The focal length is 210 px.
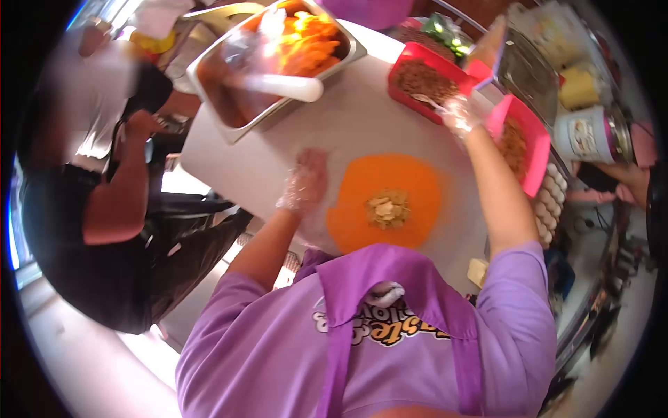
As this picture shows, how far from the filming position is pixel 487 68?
0.53 m

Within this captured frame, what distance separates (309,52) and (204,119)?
0.35m

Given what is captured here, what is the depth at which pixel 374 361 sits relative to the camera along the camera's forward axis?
155 mm

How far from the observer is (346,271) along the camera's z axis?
0.27m

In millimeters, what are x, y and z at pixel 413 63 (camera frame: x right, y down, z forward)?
(182, -362, 395)

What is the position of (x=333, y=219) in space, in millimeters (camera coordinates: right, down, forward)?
(-12, 12, 502)

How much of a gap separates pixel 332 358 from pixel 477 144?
0.37m

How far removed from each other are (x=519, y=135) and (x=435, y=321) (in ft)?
1.82

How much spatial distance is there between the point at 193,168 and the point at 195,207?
40.6cm

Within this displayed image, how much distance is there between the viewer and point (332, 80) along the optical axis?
0.45 m

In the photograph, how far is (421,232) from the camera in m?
0.51

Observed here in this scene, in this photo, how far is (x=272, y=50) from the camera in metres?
0.32

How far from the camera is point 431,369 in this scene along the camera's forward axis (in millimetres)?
142

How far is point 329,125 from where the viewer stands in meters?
0.47

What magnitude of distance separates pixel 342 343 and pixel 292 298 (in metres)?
0.09

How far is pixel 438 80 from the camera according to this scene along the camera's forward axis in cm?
41.7

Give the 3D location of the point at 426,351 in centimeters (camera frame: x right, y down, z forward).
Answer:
(8.3, 12.8, 15.7)

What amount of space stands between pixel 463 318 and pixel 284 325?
0.634 ft
